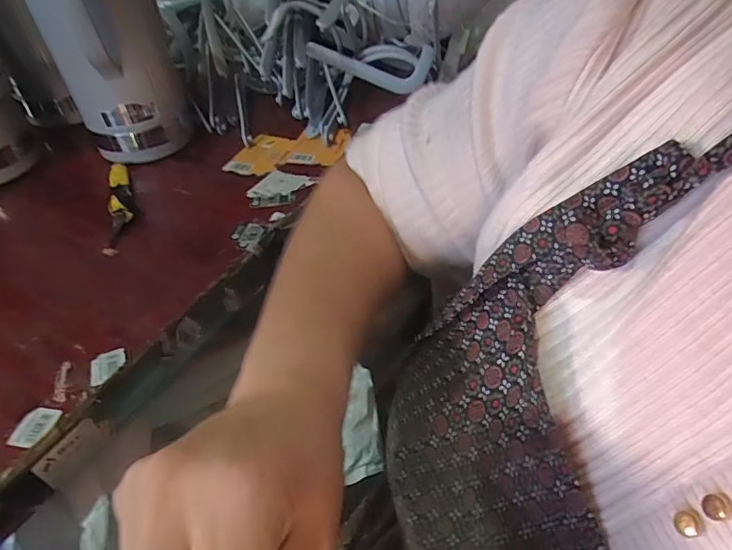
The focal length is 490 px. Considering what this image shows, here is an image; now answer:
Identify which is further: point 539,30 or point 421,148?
point 421,148

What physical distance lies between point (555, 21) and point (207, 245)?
0.417 metres

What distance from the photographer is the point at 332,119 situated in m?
0.695

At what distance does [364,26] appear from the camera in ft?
2.704

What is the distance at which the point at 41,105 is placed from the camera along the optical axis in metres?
0.767

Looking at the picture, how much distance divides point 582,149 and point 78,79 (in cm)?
61.4

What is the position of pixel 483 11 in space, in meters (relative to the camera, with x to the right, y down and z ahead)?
(0.202, -0.450, 0.845)

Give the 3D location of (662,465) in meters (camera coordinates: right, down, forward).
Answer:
(0.102, 0.065, 0.169)

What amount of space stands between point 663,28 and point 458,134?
0.112 m

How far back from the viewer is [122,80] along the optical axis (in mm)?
610

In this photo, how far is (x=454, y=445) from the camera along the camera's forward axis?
22.4 cm

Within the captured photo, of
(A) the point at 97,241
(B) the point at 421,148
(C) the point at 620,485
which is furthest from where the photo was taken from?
(A) the point at 97,241

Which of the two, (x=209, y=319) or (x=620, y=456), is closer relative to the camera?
(x=620, y=456)

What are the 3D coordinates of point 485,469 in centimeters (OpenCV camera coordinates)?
(5.1, 8.3, 21.1)

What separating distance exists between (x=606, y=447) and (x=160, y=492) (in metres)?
0.153

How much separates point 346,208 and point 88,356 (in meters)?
0.286

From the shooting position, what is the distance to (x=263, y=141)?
2.293 feet

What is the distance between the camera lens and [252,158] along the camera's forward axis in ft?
2.185

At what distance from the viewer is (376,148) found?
33.2 cm

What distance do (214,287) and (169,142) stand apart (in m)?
0.298

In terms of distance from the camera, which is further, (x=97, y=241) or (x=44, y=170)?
(x=44, y=170)

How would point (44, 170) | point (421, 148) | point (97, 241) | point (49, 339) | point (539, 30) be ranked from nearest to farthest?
1. point (539, 30)
2. point (421, 148)
3. point (49, 339)
4. point (97, 241)
5. point (44, 170)

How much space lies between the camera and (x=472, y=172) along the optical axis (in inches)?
10.62
